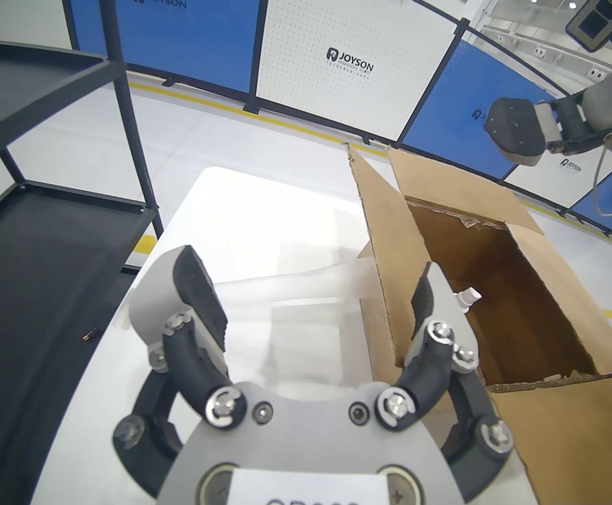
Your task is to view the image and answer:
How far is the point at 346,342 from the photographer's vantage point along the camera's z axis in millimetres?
328

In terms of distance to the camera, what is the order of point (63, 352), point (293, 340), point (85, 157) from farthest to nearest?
point (85, 157) → point (63, 352) → point (293, 340)

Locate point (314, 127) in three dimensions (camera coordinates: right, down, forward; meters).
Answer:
(0.022, -1.214, 2.199)

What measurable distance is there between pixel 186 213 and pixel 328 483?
422mm

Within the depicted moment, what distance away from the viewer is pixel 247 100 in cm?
202.3

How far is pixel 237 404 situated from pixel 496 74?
284.0 cm

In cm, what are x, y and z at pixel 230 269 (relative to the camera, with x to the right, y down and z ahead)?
(-12.5, 2.6, 34.7)

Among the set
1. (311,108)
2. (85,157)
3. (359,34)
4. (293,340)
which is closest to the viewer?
(293,340)

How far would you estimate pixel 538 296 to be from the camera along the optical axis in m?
0.350

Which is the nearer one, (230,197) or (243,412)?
(243,412)

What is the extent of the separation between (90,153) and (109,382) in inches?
58.67

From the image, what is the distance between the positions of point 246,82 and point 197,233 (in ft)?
7.036

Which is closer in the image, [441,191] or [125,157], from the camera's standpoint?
[441,191]

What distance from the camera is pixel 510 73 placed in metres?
1.776

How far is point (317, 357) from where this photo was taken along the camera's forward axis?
0.302 metres

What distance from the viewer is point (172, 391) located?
0.074 meters

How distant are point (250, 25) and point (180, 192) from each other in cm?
146.2

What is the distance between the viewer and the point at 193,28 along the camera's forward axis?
1.615m

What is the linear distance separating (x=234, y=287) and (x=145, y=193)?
0.443m

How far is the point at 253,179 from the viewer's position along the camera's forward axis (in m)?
0.494

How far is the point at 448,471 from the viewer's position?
46mm

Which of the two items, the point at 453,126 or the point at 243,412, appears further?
the point at 453,126

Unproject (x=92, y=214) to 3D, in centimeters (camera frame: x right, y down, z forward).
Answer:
(-56.2, -9.9, 55.4)
